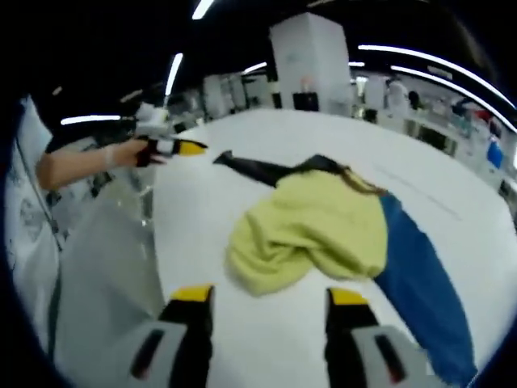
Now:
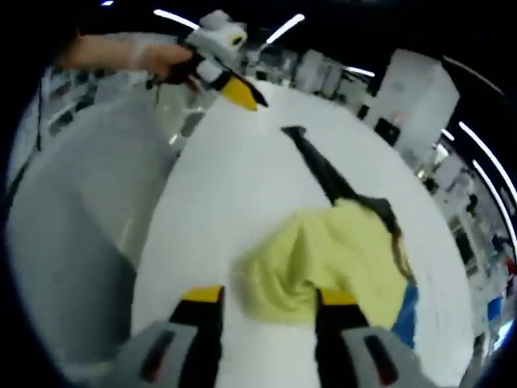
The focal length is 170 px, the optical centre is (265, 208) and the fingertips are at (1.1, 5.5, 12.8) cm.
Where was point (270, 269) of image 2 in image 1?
[244, 251]
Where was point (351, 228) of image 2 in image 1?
[298, 193]
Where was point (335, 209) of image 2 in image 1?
[278, 189]
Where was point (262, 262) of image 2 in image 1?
[237, 251]
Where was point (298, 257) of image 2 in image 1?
[258, 233]
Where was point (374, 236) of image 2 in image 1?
[323, 186]
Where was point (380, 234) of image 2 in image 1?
[329, 180]
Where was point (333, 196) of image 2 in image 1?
[273, 182]
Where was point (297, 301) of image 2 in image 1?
[277, 262]
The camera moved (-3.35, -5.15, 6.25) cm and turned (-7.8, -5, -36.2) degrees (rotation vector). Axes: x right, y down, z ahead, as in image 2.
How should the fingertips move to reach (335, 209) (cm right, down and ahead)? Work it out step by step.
Match in image 1: (278, 189)
Lens distortion: too large to triangulate
Depth by eye: about 27.1 cm
Right of the camera: about 11.9 cm
Down from the camera: about 0.3 cm
From the fingertips = (right, down, depth) - fingertips = (11.9, 0.3, 27.1) - (1.1, 5.5, 12.8) = (10.8, -5.2, 14.3) cm
Would the fingertips close on that exact spot? no
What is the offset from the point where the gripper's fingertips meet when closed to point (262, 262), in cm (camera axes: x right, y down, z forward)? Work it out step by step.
Match in image 1: (237, 251)
Lens distortion: small
Without the rotation = (237, 251) rotated by (7.8, 5, 36.2) degrees = (239, 209)
Parallax in y = 209 - 262 = -53 px
Pixels from centre = 209 - 208 = 1 px
Depth = (focal length * move down - pixels from centre * move ahead) / parallax = (170 * (-5.15) - 1 * 6.25) / (-53) = (-875.5 - 6.25) / (-53) = -881.75 / (-53) = 16.6 cm
Right of the camera: about -0.4 cm
Down from the camera: about 5.5 cm
From the fingertips = (right, down, depth) - fingertips = (-0.4, 5.5, 16.6) - (1.1, 5.5, 12.8) = (-1.5, 0.0, 3.8) cm
Would the fingertips close on that exact spot? no
